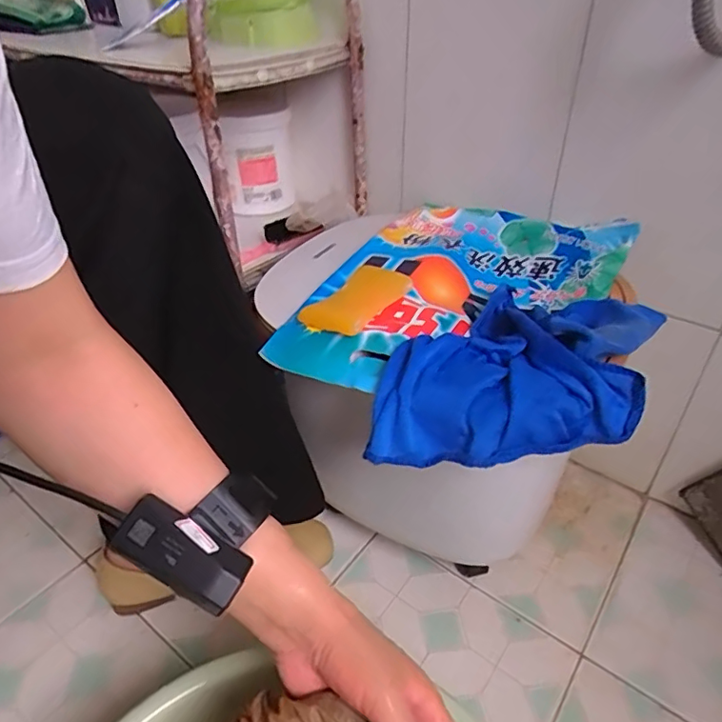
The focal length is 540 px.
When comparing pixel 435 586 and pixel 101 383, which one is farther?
pixel 435 586

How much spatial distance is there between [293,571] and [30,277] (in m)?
0.22

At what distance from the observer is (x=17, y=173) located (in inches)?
9.74

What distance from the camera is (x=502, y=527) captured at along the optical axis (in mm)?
502

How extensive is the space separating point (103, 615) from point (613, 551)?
58.8cm

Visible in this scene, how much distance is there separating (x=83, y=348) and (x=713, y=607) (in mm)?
667

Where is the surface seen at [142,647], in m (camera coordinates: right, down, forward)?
(-0.227, 0.298, 0.565)

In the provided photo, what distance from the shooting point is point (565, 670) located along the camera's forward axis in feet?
1.79

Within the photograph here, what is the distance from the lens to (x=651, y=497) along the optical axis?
70.3cm

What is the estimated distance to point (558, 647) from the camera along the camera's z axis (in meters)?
0.56

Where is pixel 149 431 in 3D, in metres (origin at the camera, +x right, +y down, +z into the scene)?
(-0.125, 0.041, 0.322)

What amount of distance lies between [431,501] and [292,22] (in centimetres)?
54.8

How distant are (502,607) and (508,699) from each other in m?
0.09

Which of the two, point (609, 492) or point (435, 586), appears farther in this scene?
point (609, 492)

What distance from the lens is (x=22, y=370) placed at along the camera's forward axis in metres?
0.29

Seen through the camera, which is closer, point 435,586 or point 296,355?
point 296,355

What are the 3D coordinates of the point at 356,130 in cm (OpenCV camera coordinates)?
(-0.5, -29.2, 69.1)

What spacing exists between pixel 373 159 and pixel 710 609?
2.270 feet

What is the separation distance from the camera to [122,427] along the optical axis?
314 millimetres

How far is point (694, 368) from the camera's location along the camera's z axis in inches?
24.29

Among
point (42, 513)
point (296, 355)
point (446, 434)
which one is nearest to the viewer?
point (446, 434)

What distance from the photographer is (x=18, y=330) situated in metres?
0.28

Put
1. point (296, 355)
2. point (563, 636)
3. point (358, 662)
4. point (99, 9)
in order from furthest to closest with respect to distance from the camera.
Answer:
point (99, 9), point (563, 636), point (296, 355), point (358, 662)
